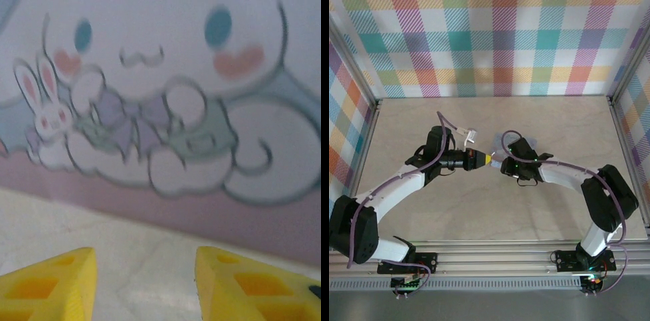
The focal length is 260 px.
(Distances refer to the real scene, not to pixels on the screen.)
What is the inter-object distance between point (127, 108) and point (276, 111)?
33 millimetres

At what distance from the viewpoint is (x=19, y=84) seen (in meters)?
0.076

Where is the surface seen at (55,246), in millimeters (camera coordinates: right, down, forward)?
(-70, 57, 169)

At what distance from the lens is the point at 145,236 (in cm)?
14.6

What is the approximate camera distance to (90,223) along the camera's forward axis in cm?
15.9

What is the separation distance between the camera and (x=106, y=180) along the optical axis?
0.220 feet

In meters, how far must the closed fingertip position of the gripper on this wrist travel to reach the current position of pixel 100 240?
0.072

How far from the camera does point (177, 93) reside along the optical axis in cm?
5.9

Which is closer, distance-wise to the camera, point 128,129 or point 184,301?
point 128,129

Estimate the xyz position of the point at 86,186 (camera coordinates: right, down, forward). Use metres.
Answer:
(-0.020, 0.007, 0.069)

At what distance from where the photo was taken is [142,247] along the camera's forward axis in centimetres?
14.7

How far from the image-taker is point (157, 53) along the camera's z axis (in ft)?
0.198

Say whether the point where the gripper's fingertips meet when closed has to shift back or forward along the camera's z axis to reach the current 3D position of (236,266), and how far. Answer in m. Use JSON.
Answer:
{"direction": "back", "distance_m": 0.017}

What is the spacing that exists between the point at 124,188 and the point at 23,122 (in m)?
0.038

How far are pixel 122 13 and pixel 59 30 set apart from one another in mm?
20

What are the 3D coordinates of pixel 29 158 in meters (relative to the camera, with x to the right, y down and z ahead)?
(-0.039, -0.001, 0.076)

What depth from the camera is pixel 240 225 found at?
0.056m

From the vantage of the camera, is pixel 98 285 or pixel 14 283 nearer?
pixel 14 283

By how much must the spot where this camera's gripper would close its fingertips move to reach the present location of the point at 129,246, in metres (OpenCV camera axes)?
(-0.012, 0.014, 0.057)

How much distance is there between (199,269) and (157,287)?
6.8 centimetres

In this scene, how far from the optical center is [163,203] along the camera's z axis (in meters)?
0.062

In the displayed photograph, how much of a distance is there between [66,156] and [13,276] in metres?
0.035

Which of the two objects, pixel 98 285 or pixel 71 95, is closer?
pixel 71 95

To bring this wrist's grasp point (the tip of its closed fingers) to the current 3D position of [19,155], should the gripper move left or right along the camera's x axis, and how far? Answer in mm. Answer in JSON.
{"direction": "left", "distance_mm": 37}
